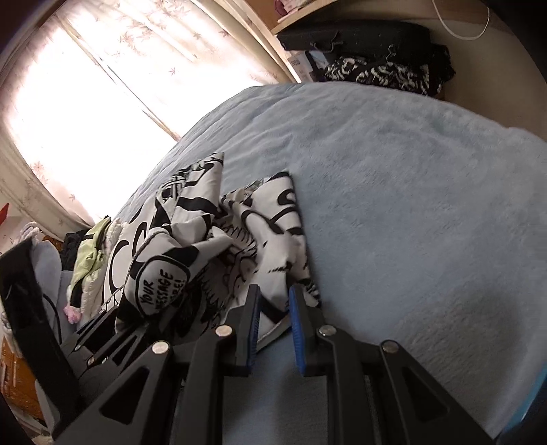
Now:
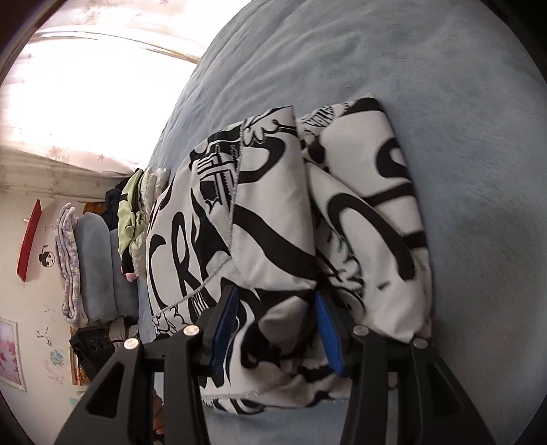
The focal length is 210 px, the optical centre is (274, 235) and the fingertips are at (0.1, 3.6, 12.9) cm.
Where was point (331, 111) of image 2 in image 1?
[262, 181]
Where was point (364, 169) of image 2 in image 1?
[271, 205]
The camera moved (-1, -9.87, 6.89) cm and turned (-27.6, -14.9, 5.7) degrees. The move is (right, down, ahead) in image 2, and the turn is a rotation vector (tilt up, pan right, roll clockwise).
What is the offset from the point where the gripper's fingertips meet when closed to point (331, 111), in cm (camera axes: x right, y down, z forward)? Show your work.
Same point in image 1: (262, 181)
Lens distortion: too large to triangulate
Depth by eye ~ 14.0 cm
Right of the camera ~ 4.5 cm
Down from the camera ~ -9.8 cm
Offset = (right, down, depth) - fingertips = (4.5, -9.8, 14.0) - (0.1, 3.6, 12.9) = (4.4, -13.4, 1.1) cm
Between the fingers? no
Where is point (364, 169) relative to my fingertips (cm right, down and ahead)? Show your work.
Same point in image 1: (271, 205)
Lens distortion: too large to triangulate
Depth by eye ~ 11.4 cm
Right of the camera ~ 5.5 cm
Down from the camera ~ -4.0 cm
Offset = (right, down, depth) - fingertips = (5.5, -4.0, 11.4) - (0.1, 3.6, 12.9) = (5.4, -7.6, -1.5) cm
Between the fingers? no
